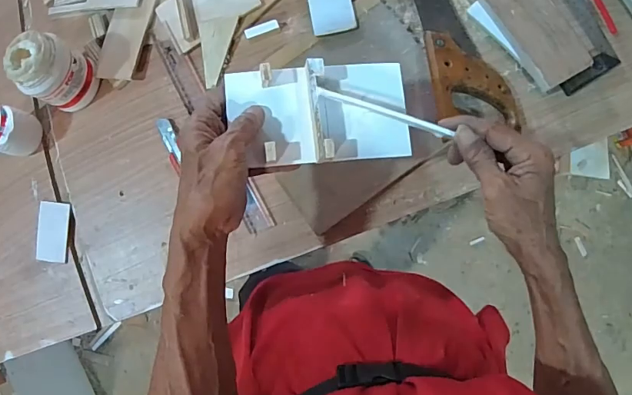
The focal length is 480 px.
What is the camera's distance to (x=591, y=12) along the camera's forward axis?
21.63 inches

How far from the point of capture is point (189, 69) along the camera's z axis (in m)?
0.580

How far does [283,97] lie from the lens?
1.322 feet

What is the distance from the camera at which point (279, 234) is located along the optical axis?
55.8 centimetres

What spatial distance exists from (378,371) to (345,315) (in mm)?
89

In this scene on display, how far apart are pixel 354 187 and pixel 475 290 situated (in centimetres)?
92.9

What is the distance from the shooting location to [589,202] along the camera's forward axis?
4.315 feet

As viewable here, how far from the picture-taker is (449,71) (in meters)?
0.518

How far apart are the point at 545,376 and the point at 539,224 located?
0.458 ft

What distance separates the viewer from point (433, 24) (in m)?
0.539

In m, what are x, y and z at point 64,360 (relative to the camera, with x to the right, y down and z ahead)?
(-0.742, 0.473, 1.196)

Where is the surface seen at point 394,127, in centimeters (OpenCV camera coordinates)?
(6.8, -6.1, 40.5)

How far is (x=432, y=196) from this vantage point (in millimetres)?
552

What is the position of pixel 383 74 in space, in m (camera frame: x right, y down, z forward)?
(0.061, -0.110, 0.411)

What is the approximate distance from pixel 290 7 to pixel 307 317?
0.382 metres

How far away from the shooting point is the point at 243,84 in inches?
15.86
